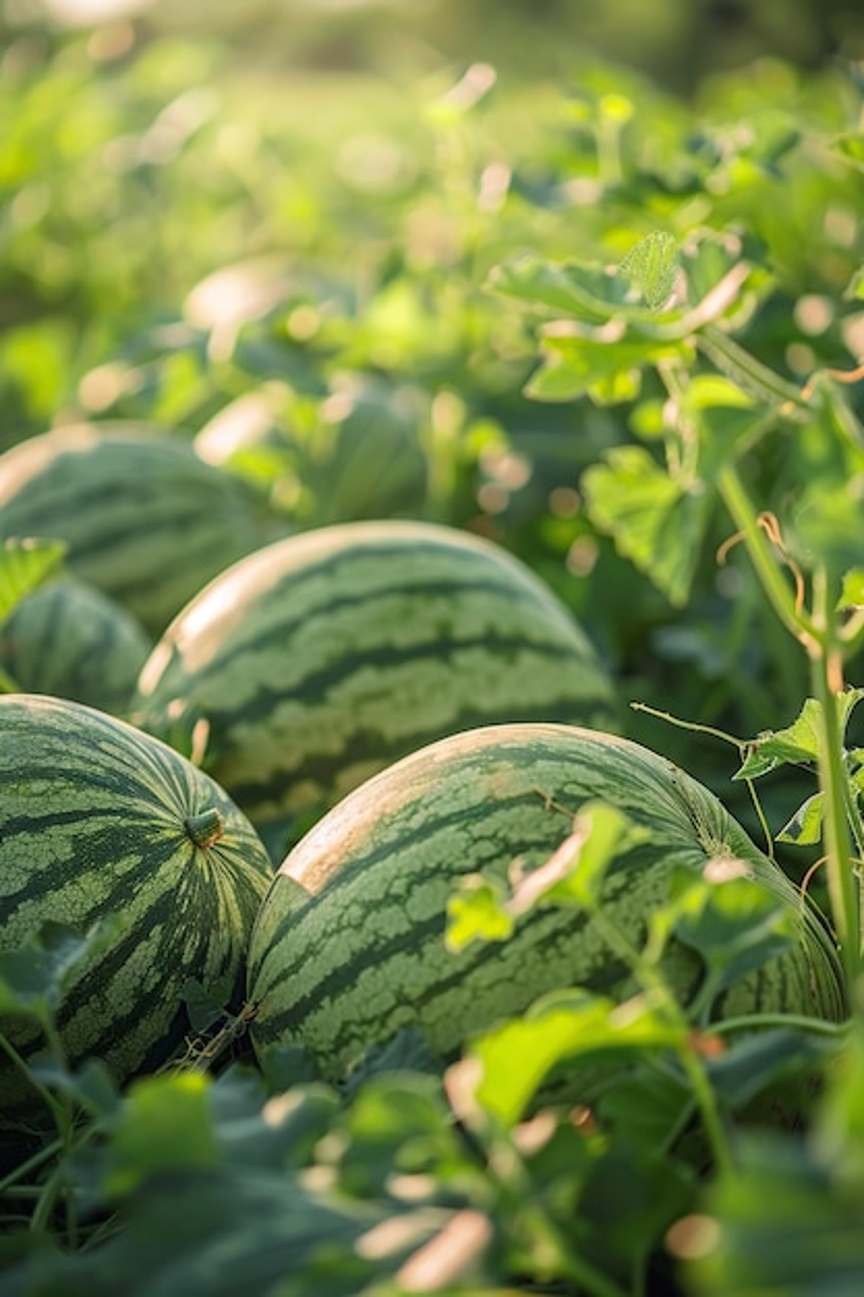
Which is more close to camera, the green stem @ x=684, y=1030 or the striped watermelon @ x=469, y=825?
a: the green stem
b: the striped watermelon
a: the green stem

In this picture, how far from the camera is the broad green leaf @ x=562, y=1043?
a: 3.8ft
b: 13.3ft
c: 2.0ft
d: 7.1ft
a: 3.8ft

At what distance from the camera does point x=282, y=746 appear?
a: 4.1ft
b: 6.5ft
b: 6.5ft

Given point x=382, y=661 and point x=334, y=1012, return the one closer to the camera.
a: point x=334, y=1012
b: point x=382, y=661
a: point x=334, y=1012

